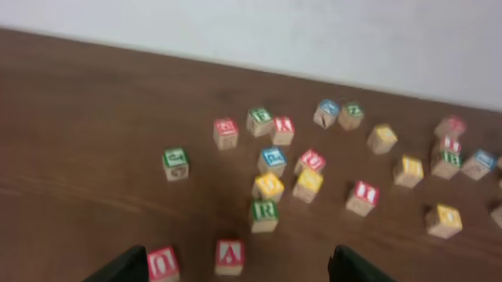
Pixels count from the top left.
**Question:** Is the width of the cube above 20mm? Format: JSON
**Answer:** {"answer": true}

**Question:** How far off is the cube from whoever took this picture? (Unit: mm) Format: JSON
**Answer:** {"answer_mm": 318}

